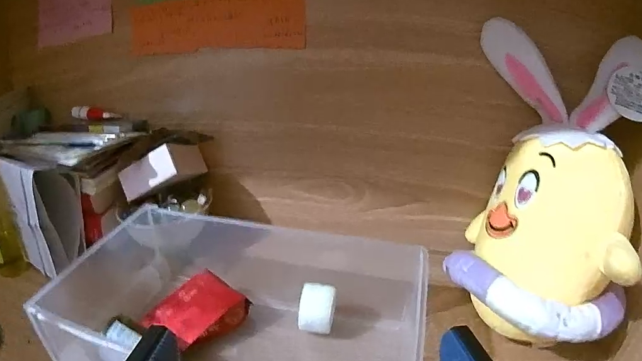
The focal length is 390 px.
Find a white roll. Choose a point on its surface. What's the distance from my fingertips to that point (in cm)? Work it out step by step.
Where the fingertips would meet: pixel (309, 339), depth ≈ 12.9 cm
White roll: pixel (317, 308), depth ≈ 29.5 cm
Ahead = object depth - fingertip depth = 29.5 - 12.9 = 16.6 cm
Right of the fingertips ≈ 0.8 cm
Down from the fingertips ≈ 2.2 cm
Straight-line distance = √(ahead² + right² + down²) = √(16.6² + 0.8² + 2.2²) = 16.8 cm
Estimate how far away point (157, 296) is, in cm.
35.6
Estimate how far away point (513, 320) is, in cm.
23.1
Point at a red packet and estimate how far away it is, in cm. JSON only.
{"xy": [198, 311], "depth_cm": 30.2}
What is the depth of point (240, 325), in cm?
32.5
